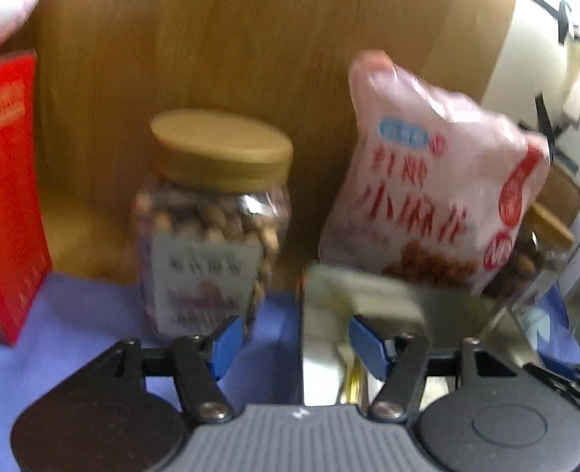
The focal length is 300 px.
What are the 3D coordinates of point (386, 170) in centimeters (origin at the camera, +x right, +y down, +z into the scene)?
(6.9, -4.8, 20.2)

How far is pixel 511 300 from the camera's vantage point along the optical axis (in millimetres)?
276

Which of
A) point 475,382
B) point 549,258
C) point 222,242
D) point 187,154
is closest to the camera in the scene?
point 475,382

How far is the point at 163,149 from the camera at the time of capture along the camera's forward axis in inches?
5.54

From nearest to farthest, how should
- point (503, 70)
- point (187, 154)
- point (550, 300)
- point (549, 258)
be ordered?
point (187, 154) → point (503, 70) → point (549, 258) → point (550, 300)

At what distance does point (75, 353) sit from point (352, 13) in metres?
0.324

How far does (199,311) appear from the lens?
186 millimetres

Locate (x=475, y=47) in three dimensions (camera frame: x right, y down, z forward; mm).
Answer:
(171, -181, 194)

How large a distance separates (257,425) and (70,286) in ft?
0.797

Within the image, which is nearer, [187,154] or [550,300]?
[187,154]

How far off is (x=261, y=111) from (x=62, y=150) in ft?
0.570

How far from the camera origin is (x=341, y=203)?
0.232 meters

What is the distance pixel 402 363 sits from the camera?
0.251ft

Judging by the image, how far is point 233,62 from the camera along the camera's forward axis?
0.610 feet

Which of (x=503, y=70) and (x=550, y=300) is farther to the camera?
(x=550, y=300)

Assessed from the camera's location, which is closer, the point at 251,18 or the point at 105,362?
the point at 105,362

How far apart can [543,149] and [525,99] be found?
76 millimetres

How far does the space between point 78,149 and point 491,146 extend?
13.32 inches

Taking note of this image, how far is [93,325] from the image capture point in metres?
0.187

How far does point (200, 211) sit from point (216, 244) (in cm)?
2.0

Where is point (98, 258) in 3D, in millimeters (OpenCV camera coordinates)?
(-182, 19, 238)

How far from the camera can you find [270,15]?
0.168m

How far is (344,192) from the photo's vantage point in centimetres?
22.6
